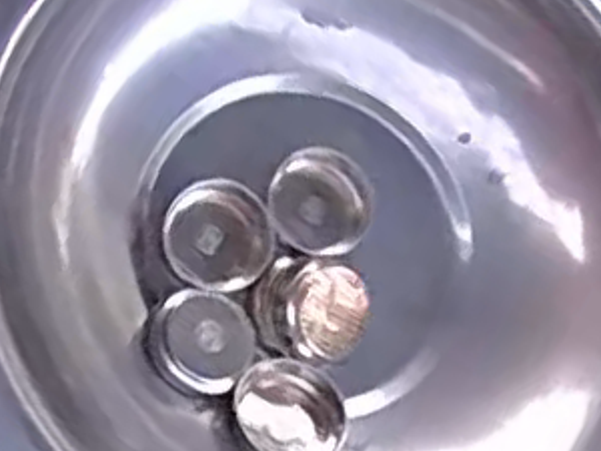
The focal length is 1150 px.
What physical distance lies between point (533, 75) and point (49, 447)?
0.246 metres

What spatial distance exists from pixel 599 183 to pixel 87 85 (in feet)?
0.673

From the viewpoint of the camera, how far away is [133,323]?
1.443 feet

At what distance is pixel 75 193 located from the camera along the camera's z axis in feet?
1.448

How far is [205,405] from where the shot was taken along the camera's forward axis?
0.439 meters

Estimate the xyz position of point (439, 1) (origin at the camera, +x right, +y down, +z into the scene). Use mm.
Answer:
(57, -93, 487)

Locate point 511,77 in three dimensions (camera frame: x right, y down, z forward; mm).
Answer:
(85, -60, 483)

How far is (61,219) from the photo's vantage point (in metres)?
0.434

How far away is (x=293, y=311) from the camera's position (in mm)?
469

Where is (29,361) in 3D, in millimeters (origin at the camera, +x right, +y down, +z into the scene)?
(-94, 47, 393)

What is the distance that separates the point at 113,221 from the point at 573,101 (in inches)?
7.52

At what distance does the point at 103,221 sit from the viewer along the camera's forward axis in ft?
1.472

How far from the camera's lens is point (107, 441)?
0.397 m

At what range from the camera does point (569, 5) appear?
19.50 inches

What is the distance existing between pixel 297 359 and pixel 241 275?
40 millimetres

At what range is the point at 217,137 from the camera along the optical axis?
50.8cm

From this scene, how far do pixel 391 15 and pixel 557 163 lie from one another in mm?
92

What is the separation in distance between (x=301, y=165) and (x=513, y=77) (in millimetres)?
93
